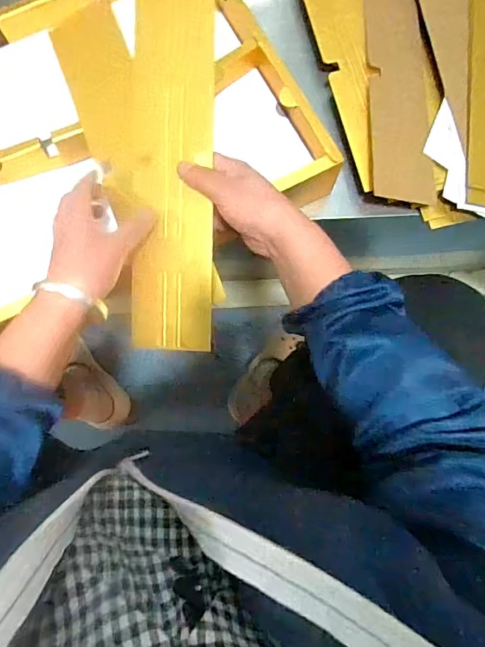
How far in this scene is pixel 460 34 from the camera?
0.61 meters

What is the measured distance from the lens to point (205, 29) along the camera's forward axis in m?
0.42

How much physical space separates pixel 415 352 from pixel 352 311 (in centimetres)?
5.6

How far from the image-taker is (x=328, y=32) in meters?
0.61

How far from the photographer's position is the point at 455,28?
613mm

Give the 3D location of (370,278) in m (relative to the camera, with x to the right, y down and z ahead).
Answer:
(0.107, -0.038, 0.370)

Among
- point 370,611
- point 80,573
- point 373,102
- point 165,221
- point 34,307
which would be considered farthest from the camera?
point 373,102

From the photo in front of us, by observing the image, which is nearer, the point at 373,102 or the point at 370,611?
the point at 370,611

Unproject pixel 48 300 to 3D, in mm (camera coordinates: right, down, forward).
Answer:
(-159, -20, 360)

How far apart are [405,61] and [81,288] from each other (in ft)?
1.78

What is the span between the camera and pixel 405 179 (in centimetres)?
56.6

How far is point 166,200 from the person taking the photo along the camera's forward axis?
43.8cm

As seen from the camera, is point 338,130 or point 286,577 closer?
point 286,577

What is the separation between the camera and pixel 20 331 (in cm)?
35.0

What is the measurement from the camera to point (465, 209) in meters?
0.56

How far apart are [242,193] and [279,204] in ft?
0.12

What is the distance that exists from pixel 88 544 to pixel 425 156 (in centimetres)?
57.2

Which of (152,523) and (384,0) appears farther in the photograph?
(384,0)

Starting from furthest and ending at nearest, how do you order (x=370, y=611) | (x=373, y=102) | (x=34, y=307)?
(x=373, y=102)
(x=34, y=307)
(x=370, y=611)

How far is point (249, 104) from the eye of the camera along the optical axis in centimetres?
56.0

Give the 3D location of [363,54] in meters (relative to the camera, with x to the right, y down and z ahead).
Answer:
(0.168, -0.374, 0.599)

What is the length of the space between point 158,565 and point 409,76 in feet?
2.13

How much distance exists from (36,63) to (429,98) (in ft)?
1.80
